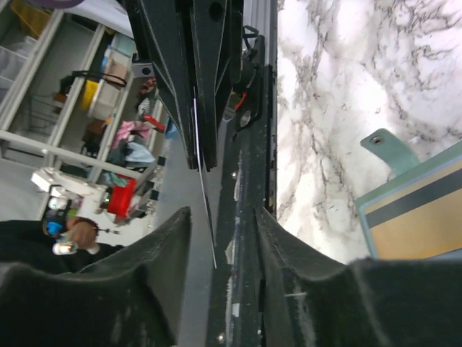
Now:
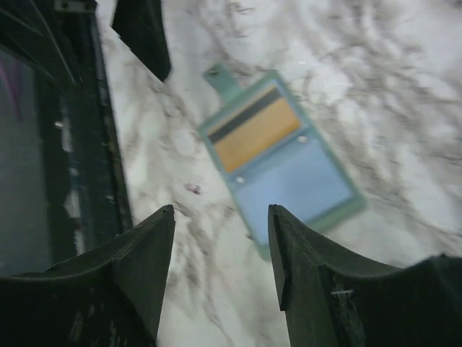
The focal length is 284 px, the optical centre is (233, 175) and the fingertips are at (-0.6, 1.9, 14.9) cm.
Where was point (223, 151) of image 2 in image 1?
[382, 239]
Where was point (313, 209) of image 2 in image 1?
out of view
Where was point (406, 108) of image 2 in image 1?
out of view
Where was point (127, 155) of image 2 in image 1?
[281, 215]
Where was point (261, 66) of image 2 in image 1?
[455, 129]
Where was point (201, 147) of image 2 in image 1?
[356, 224]
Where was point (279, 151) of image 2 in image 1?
out of view
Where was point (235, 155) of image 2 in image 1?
[399, 250]
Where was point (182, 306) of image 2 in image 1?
out of view
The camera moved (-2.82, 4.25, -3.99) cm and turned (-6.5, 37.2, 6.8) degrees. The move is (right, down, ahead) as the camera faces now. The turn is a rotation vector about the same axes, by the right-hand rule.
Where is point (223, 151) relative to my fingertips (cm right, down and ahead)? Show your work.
In image 1: (382, 239)
Lens distortion: small
Without the rotation = (382, 239) rotated by (6.5, -37.2, -6.8) degrees = (189, 195)
Parallax in y = 195 − 151 = 44 px
Pixels from centre = 195 − 175 = 20 px
Depth = (focal length × move down − pixels from centre × move ahead) ÷ parallax = (284 × 4.25 − 20 × (-3.99)) ÷ 44 = (1207 − (-79.8)) ÷ 44 = 1286.8 ÷ 44 = 29.2 cm
Right of the camera = (x − centre x) × depth ÷ focal length = (223 − 233) × 29.2 ÷ 284 = -1.0 cm
Down from the camera = (y − centre y) × depth ÷ focal length = (151 − 175) × 29.2 ÷ 284 = -2.5 cm
From the fingertips = (right, down, depth) − fingertips = (-1.0, -2.5, 29.2) − (-0.6, 1.9, 14.9) = (-0.4, -4.4, 14.3) cm
Between the fingers? no
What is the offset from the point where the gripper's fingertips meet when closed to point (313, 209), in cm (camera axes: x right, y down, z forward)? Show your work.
In image 1: out of view, so can't triangulate
Depth by eye ≈ 25.5 cm
Right of the camera = (x − centre x) × depth ÷ focal length = (313 − 233) × 25.5 ÷ 284 = 7.2 cm
Down from the camera = (y − centre y) × depth ÷ focal length = (209 − 175) × 25.5 ÷ 284 = 3.1 cm
From the fingertips = (right, down, depth) − fingertips = (7.2, 3.1, 25.5) − (-0.6, 1.9, 14.9) = (7.8, 1.2, 10.6) cm
Between the fingers? no
